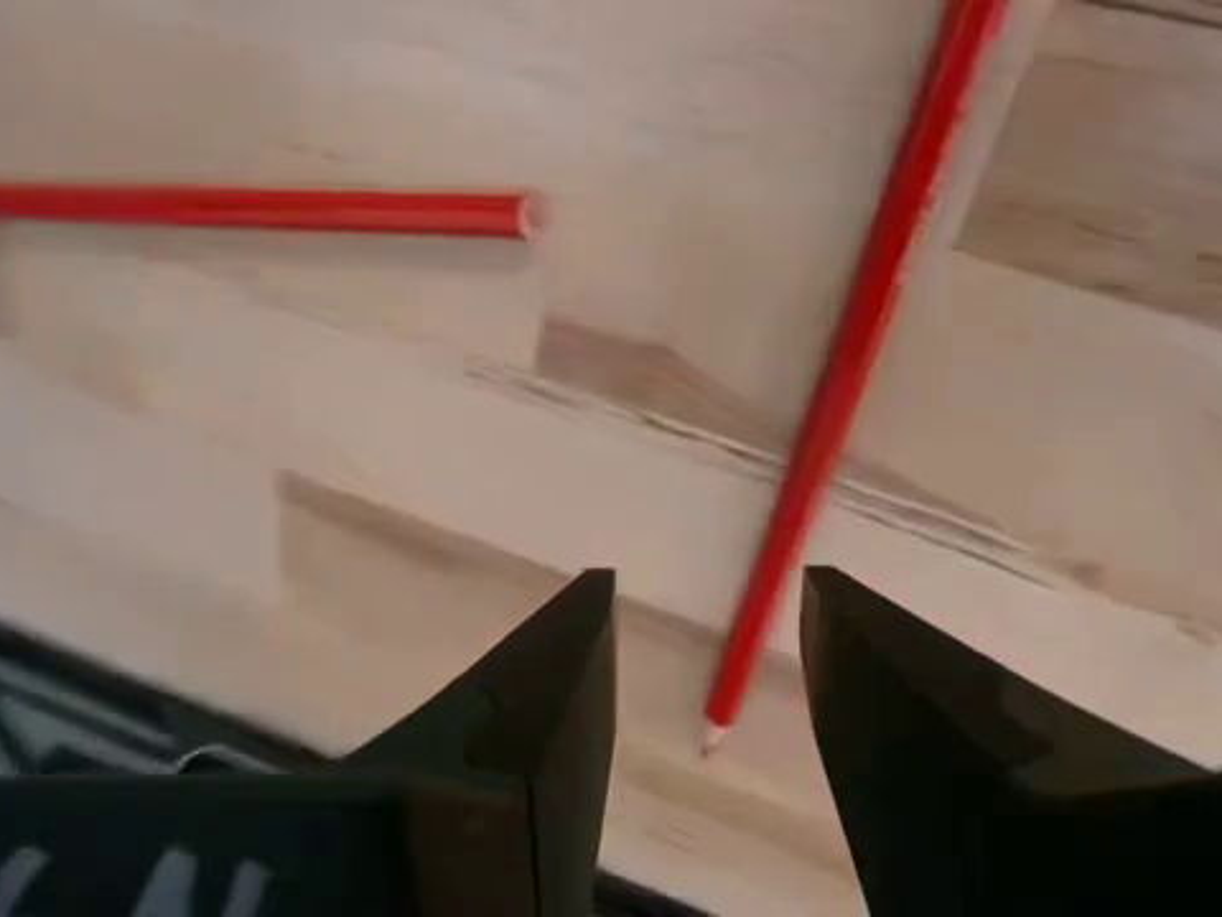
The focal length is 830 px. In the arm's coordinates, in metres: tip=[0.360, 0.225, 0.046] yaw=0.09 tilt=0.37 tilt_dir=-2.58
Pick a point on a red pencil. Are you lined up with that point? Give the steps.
Red pencil: pixel (176, 205)
Spot straight below the gripper: (791, 426)
Gap right in the picture ≈ -0.124 m
Gap up in the picture ≈ 0.033 m
Picture right, in the arm's axes = (cos(yaw), sin(yaw)) = (cos(0.09), sin(0.09)) = (0.996, 0.090)
Picture up, in the arm's axes = (-sin(yaw), cos(yaw)) = (-0.090, 0.996)
Move = gap right × picture right + gap up × picture up = -0.124 × (0.996, 0.090) + 0.033 × (-0.090, 0.996) = (-0.126, 0.022) m
New position = tip + move = (0.360, 0.225) + (-0.126, 0.022) = (0.234, 0.247) m
Length of the move = √((-0.126)² + 0.022²) = 0.128 m
Lined up (within 0.02 m)? 0.128 ≥ 0.02, so no
